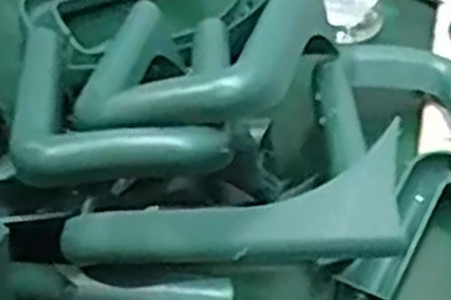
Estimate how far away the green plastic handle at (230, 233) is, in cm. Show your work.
Edge pixels: (63, 255), (396, 155)
Actual size ≈ 15.5 cm
Size in the image = √((396 − 63)² + (255 − 155)²) = 348 px
Focal length ≈ 850 px
Distance = focal length × actual size / size in the image = 850 × 15.5 / 348 = 37.9 cm
